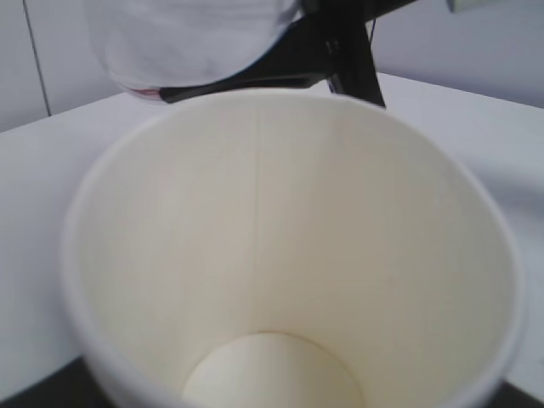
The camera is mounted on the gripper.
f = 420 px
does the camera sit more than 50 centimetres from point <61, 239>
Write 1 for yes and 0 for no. 0
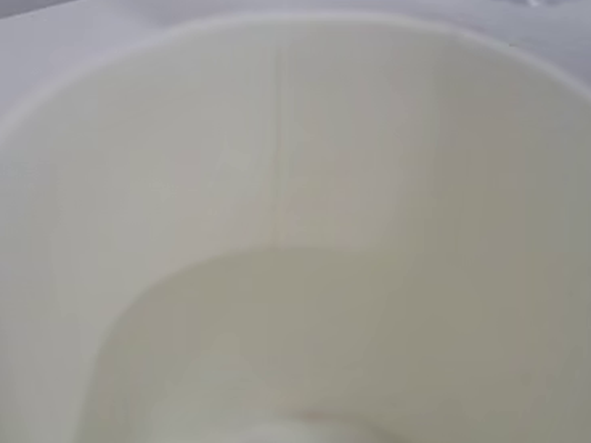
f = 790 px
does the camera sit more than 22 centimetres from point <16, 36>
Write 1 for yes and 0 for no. 1
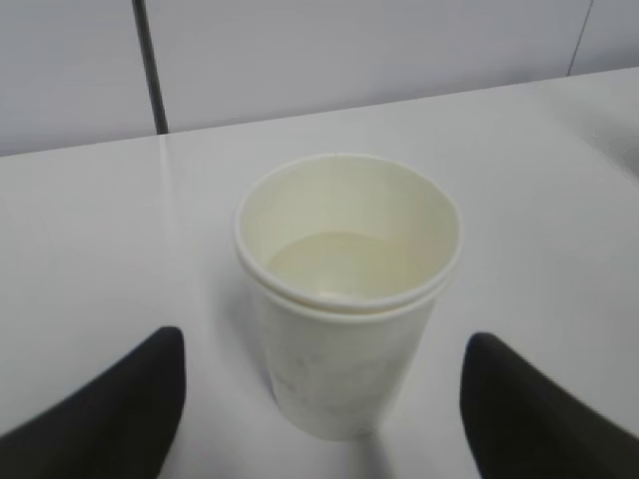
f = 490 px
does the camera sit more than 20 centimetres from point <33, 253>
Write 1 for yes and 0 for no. 1
